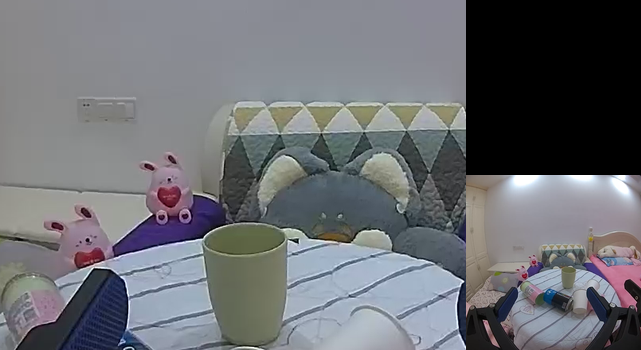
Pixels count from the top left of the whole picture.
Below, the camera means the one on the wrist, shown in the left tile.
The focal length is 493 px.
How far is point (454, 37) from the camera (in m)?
1.283
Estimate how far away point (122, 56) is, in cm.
152.3
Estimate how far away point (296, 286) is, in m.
0.546
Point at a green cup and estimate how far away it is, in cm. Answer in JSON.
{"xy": [244, 293], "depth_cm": 41.9}
